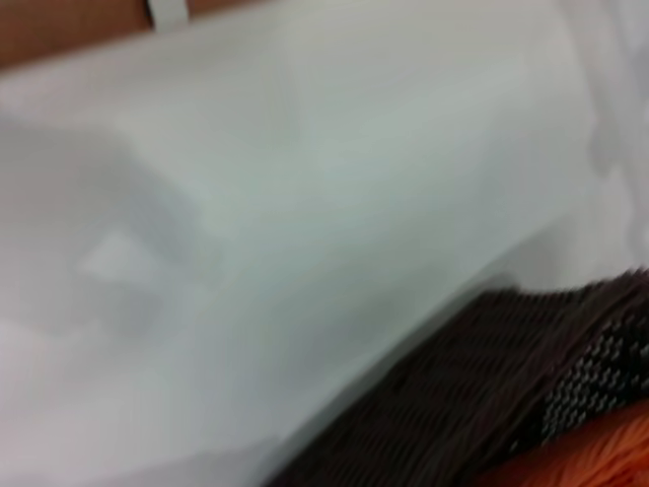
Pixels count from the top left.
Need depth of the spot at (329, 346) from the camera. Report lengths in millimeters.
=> Roughly 311 millimeters.
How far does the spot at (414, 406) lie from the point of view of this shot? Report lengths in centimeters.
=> Depth: 29.7 centimeters.
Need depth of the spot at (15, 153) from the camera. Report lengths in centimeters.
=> Close to 19.8 centimeters.
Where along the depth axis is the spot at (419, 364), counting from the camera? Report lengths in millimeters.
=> Estimated at 333 millimeters.
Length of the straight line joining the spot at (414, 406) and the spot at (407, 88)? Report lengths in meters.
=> roughly 0.156 meters
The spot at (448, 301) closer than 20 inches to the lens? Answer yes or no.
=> yes
